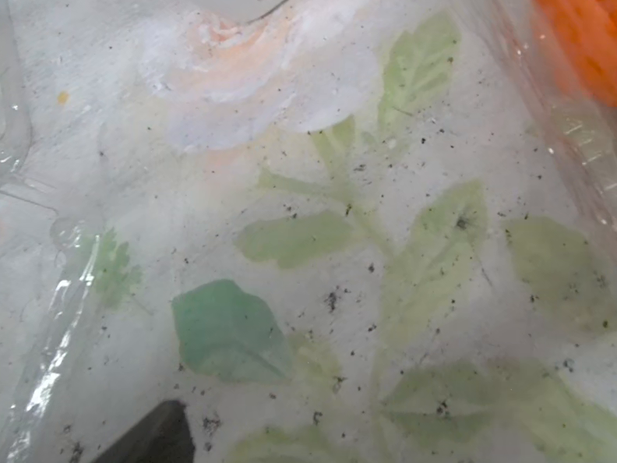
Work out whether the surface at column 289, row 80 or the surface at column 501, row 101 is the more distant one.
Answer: The surface at column 289, row 80
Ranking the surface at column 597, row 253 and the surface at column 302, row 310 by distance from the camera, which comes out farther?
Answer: The surface at column 302, row 310
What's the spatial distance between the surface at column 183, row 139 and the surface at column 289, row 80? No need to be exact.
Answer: Approx. 5 cm
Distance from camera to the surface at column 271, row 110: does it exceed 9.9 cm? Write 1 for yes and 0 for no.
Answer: 1
